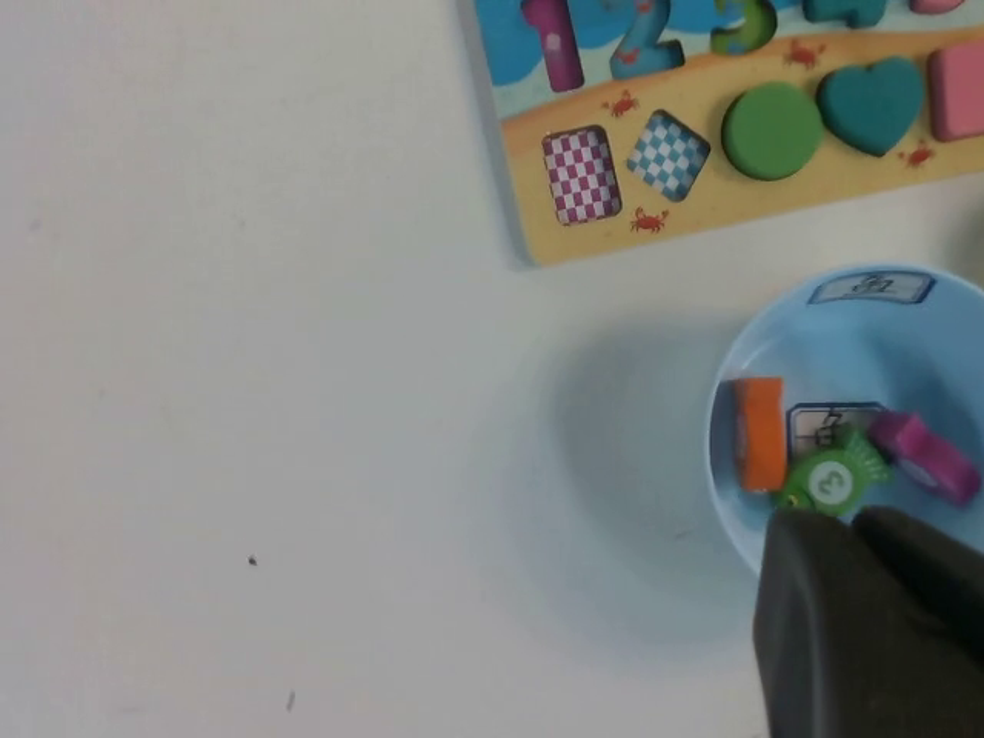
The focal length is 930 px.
How much jaw opening does the green disc located at (774, 123) require? -> To grasp the green disc located at (774, 123), the gripper must open about 3.7 cm.
